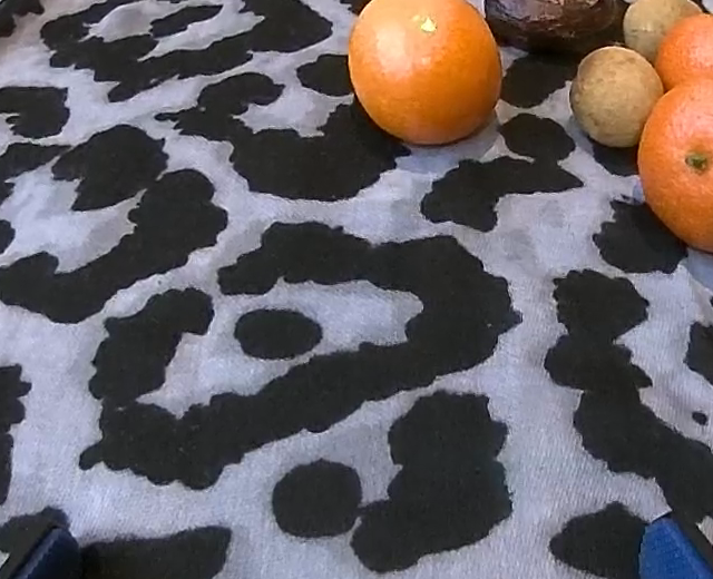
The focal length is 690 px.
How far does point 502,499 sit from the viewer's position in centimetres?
11.0

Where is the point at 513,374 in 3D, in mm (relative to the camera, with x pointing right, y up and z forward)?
(29, -16, 126)

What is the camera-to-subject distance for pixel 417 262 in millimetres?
144

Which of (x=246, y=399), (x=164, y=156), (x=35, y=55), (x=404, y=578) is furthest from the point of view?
(x=35, y=55)

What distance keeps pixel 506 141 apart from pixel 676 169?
0.048 m

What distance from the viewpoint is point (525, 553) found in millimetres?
104

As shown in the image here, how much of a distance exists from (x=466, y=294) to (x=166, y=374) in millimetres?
62

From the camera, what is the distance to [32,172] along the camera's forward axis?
0.170m

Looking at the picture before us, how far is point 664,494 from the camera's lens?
4.29 inches

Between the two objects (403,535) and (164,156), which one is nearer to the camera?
(403,535)

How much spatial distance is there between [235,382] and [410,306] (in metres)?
0.037

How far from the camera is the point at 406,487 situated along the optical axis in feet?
0.369

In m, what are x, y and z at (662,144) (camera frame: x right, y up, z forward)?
(0.065, 0.032, 0.134)

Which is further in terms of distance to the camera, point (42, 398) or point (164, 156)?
point (164, 156)

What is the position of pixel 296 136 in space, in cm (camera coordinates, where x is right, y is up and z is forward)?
(-1.5, 3.9, 17.1)

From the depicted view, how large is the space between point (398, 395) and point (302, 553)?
0.034 metres

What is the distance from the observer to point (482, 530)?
107mm

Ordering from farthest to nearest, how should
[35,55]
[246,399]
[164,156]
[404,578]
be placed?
1. [35,55]
2. [164,156]
3. [246,399]
4. [404,578]

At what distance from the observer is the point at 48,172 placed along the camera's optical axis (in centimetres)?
17.0

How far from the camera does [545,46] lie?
0.617ft

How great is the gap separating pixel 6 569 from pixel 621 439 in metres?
0.105

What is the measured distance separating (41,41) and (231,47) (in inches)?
2.87

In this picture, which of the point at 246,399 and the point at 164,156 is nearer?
the point at 246,399
